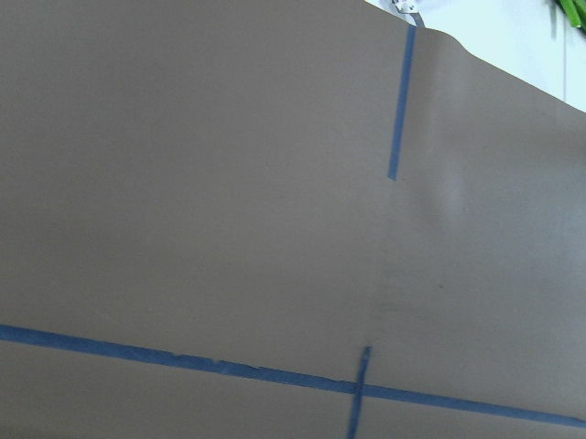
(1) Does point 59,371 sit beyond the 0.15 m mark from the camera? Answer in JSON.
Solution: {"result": true}
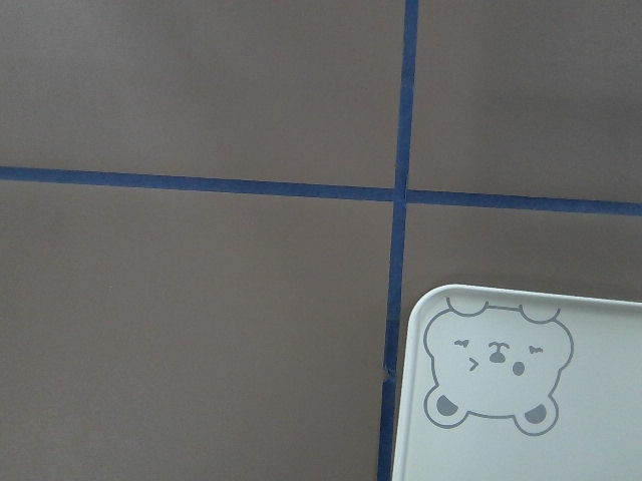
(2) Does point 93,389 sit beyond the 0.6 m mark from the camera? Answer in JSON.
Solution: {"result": false}
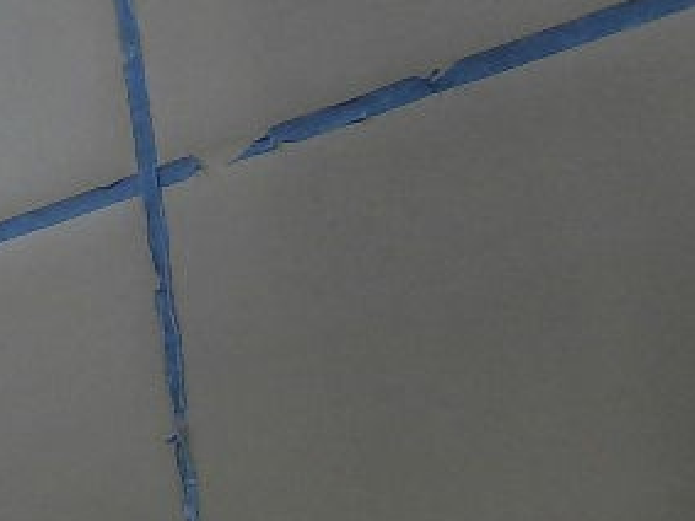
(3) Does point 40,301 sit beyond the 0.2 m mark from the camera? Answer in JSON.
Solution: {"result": true}
